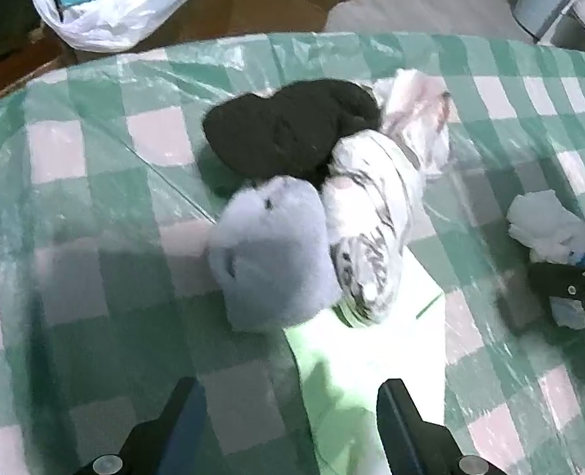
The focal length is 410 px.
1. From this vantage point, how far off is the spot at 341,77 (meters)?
0.233 meters
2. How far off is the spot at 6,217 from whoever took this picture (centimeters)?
16.0 centimeters
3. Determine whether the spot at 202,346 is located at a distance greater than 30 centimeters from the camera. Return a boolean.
false
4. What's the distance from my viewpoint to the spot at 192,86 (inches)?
8.2 inches
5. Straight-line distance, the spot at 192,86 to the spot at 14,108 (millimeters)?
100 millimeters
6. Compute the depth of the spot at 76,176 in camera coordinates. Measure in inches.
6.9 inches
